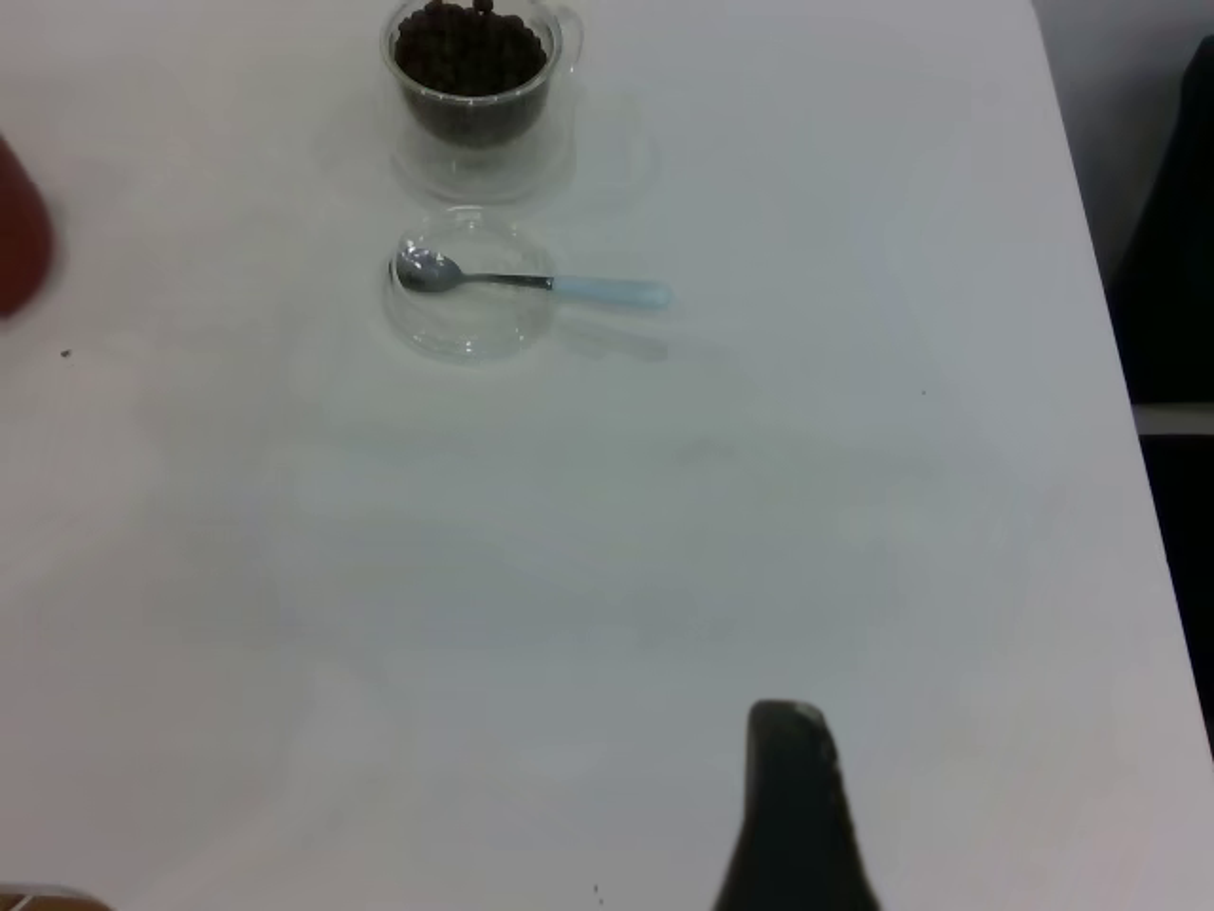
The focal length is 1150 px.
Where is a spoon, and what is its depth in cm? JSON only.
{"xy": [423, 270], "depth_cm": 57.7}
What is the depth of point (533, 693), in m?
0.475
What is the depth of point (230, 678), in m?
0.474
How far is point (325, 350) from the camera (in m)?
0.560
